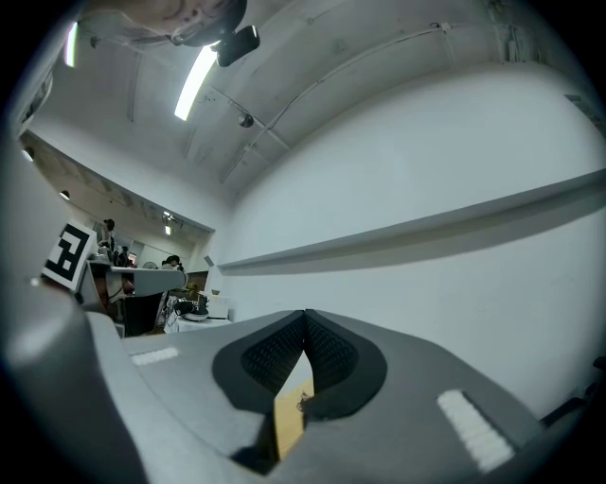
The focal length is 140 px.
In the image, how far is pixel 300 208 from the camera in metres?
1.128

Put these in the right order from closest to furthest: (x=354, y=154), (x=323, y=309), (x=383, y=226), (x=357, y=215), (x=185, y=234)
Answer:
(x=383, y=226) < (x=357, y=215) < (x=323, y=309) < (x=354, y=154) < (x=185, y=234)

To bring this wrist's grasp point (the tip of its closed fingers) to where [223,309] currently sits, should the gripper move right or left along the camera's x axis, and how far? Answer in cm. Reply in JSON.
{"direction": "left", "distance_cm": 89.5}

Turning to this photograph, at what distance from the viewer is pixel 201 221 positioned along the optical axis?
2.195 m

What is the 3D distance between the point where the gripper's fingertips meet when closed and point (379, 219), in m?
0.688

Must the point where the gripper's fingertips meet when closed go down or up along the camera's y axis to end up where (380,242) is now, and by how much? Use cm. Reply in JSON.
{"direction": "up", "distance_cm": 3.5}

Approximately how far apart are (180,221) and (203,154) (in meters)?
3.068

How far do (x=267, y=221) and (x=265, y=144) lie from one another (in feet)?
4.038

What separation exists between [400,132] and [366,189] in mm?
515

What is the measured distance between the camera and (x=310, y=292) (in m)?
0.974

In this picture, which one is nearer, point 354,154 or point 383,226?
point 383,226

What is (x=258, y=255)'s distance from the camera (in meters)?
1.312

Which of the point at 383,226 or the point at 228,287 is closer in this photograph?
the point at 383,226

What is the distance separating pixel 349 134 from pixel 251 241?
1443mm

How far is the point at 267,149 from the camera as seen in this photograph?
186.5 cm

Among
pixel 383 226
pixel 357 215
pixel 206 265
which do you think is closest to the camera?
pixel 383 226

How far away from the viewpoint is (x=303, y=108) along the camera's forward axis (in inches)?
51.45

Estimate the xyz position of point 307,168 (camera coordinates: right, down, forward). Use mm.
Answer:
(33, -685, 1300)

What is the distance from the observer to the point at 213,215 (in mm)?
2379

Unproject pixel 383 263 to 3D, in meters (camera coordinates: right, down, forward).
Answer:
(0.439, 0.132, 0.720)

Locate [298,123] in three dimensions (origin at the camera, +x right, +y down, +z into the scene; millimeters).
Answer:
(-64, -1446, 1491)

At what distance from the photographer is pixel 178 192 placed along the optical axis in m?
1.955

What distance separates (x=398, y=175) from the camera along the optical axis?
0.657 meters

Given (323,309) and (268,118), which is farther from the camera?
(268,118)

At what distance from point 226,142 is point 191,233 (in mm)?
4498

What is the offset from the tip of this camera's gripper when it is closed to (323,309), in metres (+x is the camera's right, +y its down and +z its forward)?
(0.132, 0.399, 0.751)

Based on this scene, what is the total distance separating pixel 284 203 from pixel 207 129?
6.237ft
